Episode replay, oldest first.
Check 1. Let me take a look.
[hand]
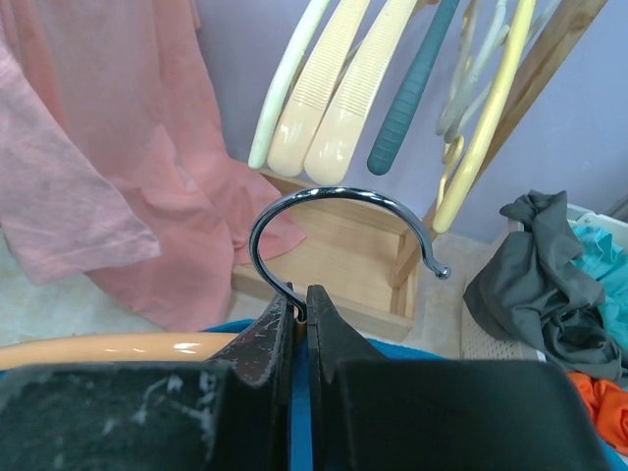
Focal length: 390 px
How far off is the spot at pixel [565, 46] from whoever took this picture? 32.0 centimeters
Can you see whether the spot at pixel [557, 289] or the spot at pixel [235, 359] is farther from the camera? The spot at pixel [557, 289]
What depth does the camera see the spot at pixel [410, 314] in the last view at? 58.6 centimeters
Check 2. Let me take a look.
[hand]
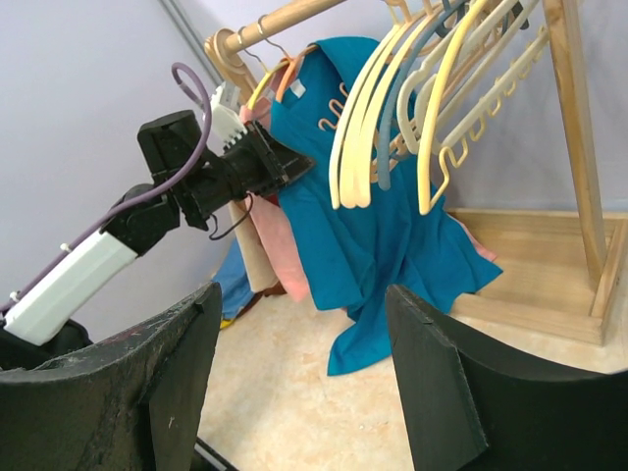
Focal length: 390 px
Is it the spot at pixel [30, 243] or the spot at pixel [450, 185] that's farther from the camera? The spot at pixel [450, 185]
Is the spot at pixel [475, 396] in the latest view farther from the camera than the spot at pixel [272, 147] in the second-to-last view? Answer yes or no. No
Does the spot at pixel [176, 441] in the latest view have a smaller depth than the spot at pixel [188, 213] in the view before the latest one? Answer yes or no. Yes
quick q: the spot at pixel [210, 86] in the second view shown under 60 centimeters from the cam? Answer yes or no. No
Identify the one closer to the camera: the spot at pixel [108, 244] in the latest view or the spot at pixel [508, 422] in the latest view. The spot at pixel [508, 422] in the latest view
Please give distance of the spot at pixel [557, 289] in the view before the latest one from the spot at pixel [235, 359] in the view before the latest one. 47.5 centimeters
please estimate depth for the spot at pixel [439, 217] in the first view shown 23.9 centimeters
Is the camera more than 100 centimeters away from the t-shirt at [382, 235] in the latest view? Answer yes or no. No
